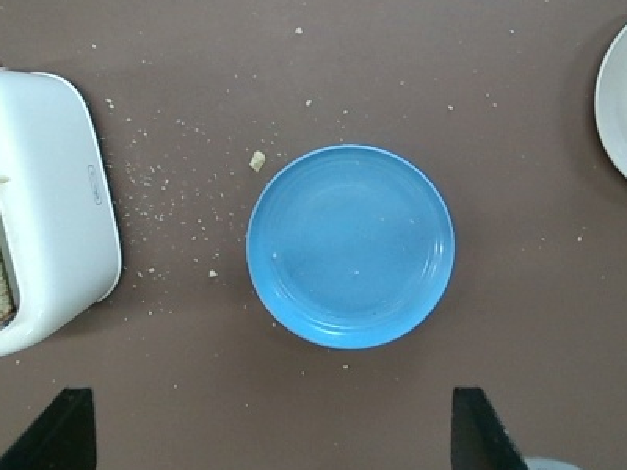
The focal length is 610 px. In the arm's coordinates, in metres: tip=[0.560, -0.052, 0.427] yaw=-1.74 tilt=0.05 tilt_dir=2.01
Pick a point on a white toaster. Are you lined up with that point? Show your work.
White toaster: at (18, 126)
Spot straight below the gripper: (323, 183)
Gap right in the image ≈ -0.223 m
Gap up in the image ≈ 0.066 m
Image right, in the arm's axes = (cos(yaw), sin(yaw)) = (cos(-1.74), sin(-1.74)) = (-0.168, -0.986)
Image up, in the arm's axes = (-sin(yaw), cos(yaw)) = (0.986, -0.168)
Move = gap right · image right + gap up · image up = -0.223 · (-0.168, -0.986) + 0.066 · (0.986, -0.168) = (0.103, 0.209) m
Target = tip + move = (0.560, -0.052) + (0.103, 0.209) = (0.663, 0.157) m
Distance to move = √(0.103² + 0.209²) = 0.233 m
Lined up (within 0.02 m)? 0.233 ≥ 0.02, so no
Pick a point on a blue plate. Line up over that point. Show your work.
Blue plate: at (351, 235)
Spot straight below the gripper: (323, 183)
Gap right in the image ≈ 0.027 m
Gap up in the image ≈ -0.052 m
Image right, in the arm's axes = (cos(yaw), sin(yaw)) = (cos(-1.74), sin(-1.74)) = (-0.168, -0.986)
Image up, in the arm's axes = (-sin(yaw), cos(yaw)) = (0.986, -0.168)
Move = gap right · image right + gap up · image up = 0.027 · (-0.168, -0.986) + (-0.052) · (0.986, -0.168) = (-0.056, -0.018) m
Target = tip + move = (0.560, -0.052) + (-0.056, -0.018) = (0.504, -0.070) m
Distance to move = √((-0.056)² + (-0.018)²) = 0.059 m
Lined up to begin with (within 0.02 m)? 0.059 ≥ 0.02, so no
